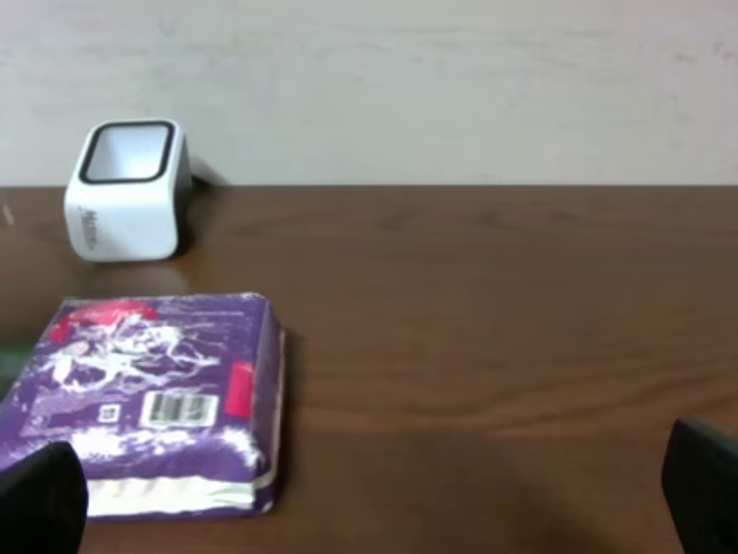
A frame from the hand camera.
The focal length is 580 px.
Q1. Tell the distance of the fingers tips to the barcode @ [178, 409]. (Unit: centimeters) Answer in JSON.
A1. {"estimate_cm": 17.9}

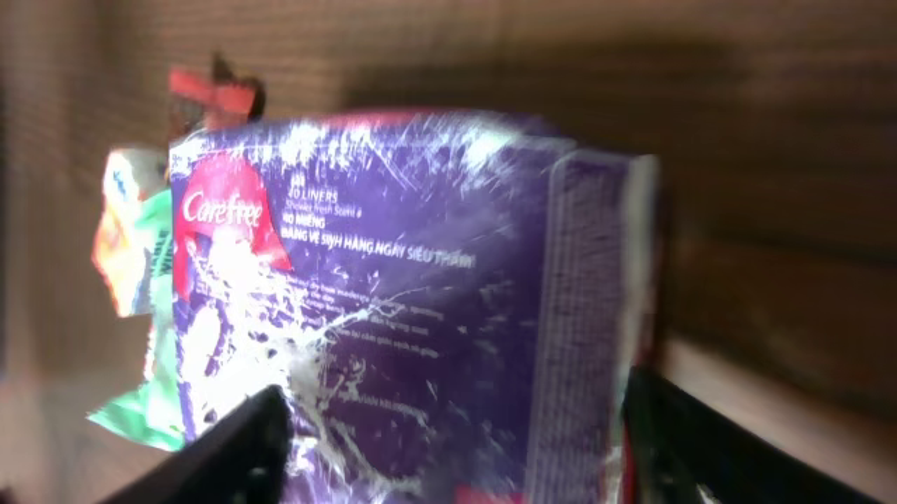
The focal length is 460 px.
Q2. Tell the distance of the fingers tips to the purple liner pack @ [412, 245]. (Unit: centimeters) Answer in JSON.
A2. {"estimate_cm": 3.9}

